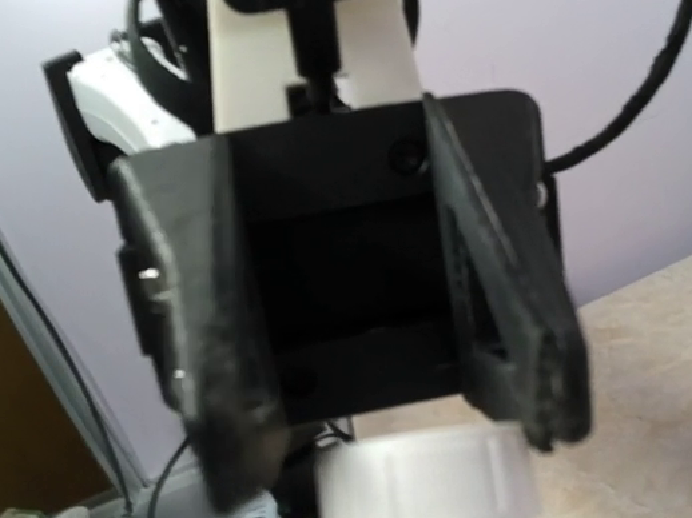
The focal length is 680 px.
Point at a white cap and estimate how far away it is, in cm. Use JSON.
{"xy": [437, 485], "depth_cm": 7.7}
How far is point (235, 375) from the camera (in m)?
0.078
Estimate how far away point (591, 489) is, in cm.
51.8
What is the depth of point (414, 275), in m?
0.149
